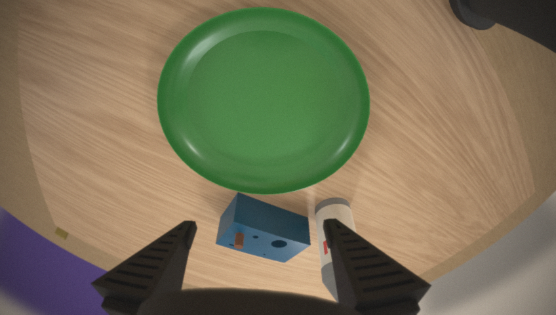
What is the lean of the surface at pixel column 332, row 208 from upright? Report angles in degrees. 0
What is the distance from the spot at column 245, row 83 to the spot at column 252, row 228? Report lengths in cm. 22.1
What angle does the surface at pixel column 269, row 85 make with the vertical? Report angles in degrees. 90
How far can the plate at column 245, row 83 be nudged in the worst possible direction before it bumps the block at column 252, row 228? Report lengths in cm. 4.1
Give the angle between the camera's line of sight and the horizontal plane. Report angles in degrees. 49
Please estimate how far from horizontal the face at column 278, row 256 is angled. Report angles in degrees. 0
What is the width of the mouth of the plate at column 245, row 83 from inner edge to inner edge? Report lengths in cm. 25.2
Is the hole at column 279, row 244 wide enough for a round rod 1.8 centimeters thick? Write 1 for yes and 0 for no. 1
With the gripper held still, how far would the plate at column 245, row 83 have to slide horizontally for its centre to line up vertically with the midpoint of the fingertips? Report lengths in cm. 4.4
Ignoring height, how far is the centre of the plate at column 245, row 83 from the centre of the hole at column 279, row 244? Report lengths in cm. 23.0
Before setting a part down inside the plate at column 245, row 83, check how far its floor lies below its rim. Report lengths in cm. 3.1
